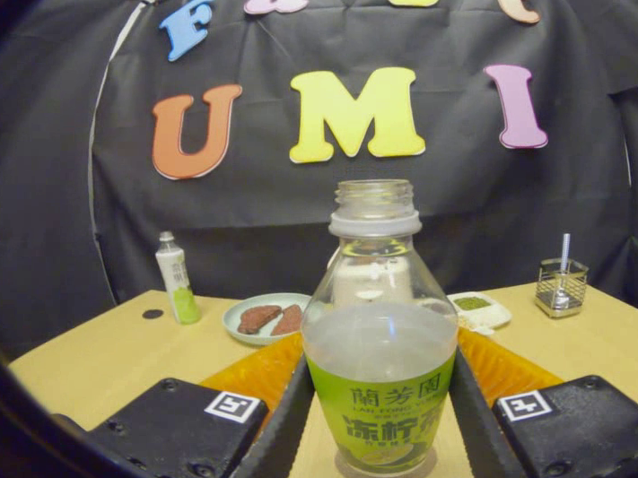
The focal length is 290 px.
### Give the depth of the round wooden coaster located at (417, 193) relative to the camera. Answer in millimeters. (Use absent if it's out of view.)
absent

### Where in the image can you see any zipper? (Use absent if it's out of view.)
absent

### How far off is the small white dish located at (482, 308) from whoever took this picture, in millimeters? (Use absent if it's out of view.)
443 mm.

